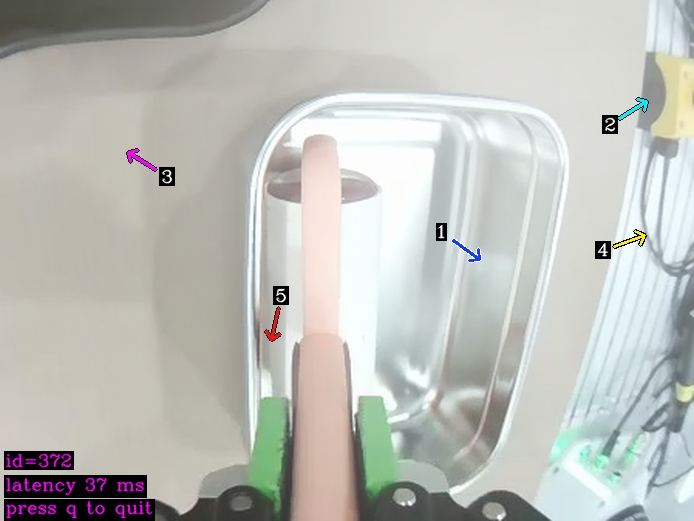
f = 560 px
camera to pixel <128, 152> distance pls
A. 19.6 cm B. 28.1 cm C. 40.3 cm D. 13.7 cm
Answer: A. 19.6 cm
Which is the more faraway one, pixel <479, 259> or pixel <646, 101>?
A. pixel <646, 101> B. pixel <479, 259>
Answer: A. pixel <646, 101>
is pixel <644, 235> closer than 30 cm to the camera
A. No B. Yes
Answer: A. No
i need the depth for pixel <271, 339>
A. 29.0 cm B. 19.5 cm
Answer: B. 19.5 cm
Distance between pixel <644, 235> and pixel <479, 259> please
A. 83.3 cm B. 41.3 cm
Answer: B. 41.3 cm
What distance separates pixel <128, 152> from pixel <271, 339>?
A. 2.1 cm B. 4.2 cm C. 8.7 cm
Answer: C. 8.7 cm
